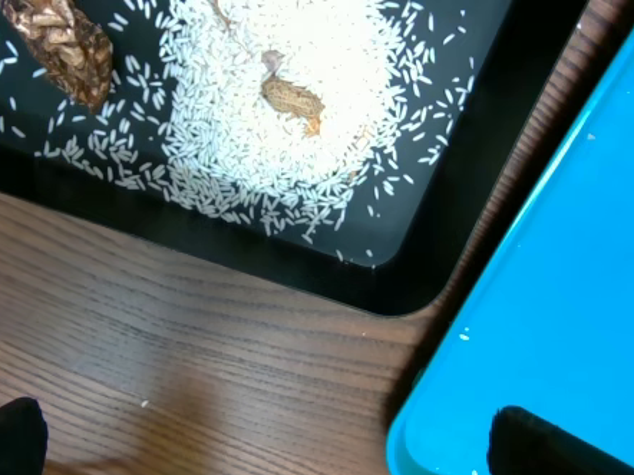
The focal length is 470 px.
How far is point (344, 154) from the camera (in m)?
0.221
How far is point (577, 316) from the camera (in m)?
0.255
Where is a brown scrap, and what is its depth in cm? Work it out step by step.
Position in the image: (69, 43)
Endpoints: (39, 61), (92, 24)
Size in the image = sqrt((92 - 39)**2 + (61 - 24)**2) = 65 px
Real size ~ 2.6 cm
Depth = focal length * real size / size in the image = 470 * 2.6 / 65 = 18.8 cm
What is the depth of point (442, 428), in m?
0.275
